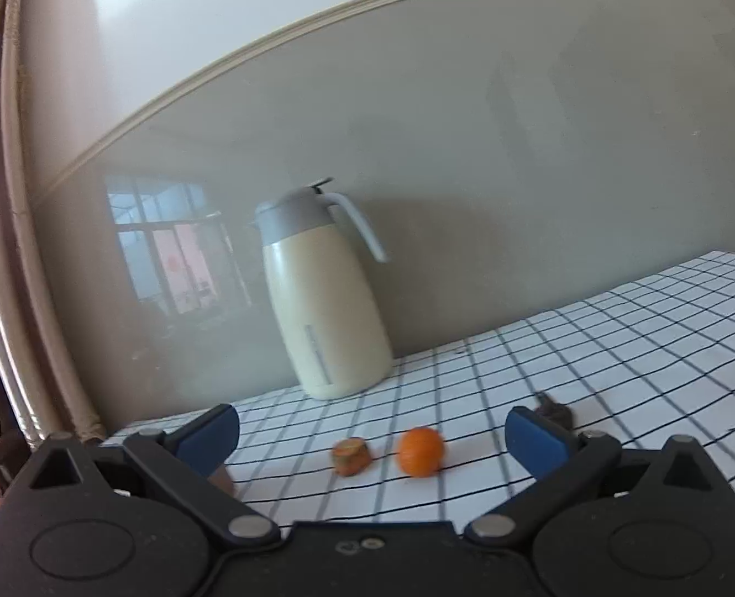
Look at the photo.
<question>I want to know how far the cloth near (660, 334) is from point (308, 247). (Unit: cm) Just the number.</question>
<answer>41.0</answer>
<question>Let me check the distance from point (80, 48) to the brown fruit near (351, 455). (Unit: cm) Just the number.</question>
<answer>99.5</answer>
<question>What distance is the cloth near (660, 334) from the camera at? (Unit: cm) Just the number.</question>
<answer>34.3</answer>
<question>Estimate the distance from the camera to point (654, 238). (Unit: cm) Just the number.</question>
<answer>52.3</answer>
<question>At what distance from the camera does the brown fruit near (351, 455) appear? (Unit: cm) Just the number.</question>
<answer>31.8</answer>
<question>Estimate the distance that separates point (212, 254) and point (198, 163). (Unit: cm) Just the number.</question>
<answer>15.6</answer>
<question>Find the distance between point (306, 6) and point (654, 238). (Unit: cm) Just the number.</question>
<answer>67.3</answer>
